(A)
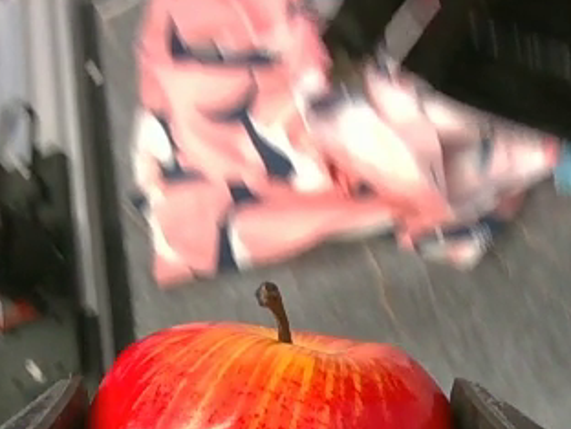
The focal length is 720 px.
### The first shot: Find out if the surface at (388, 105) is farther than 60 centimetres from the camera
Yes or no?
no

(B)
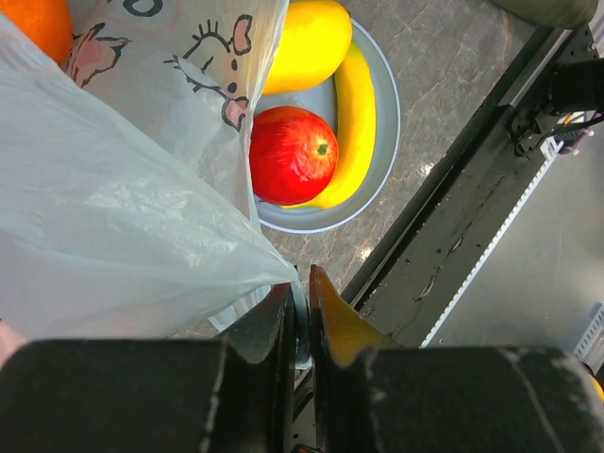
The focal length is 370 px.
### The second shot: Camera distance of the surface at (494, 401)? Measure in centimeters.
~3.1 centimetres

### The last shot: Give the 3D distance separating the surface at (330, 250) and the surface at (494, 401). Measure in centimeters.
~36.4 centimetres

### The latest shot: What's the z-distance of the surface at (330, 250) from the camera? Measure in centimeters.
~39.5 centimetres

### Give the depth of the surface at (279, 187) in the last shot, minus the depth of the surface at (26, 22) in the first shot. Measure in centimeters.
-39.6 centimetres

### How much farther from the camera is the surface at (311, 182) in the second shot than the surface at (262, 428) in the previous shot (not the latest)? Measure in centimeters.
17.6 centimetres

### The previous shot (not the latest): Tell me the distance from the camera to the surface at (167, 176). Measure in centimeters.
~50.6 centimetres

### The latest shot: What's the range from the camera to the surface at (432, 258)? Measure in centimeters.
~46.3 centimetres

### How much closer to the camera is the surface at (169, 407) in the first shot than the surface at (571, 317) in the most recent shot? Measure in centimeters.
53.3 centimetres

